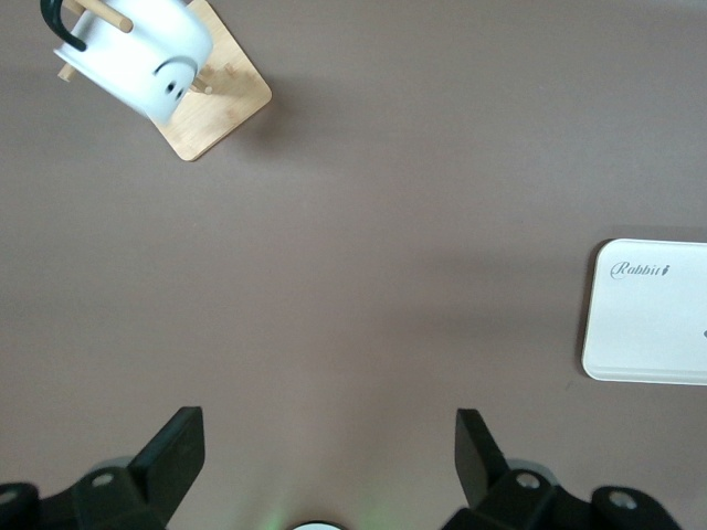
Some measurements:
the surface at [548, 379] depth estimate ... 67 centimetres
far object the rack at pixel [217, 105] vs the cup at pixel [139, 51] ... the rack
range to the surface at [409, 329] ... 66 centimetres
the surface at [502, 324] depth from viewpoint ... 65 centimetres
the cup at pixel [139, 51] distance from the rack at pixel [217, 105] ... 28 centimetres
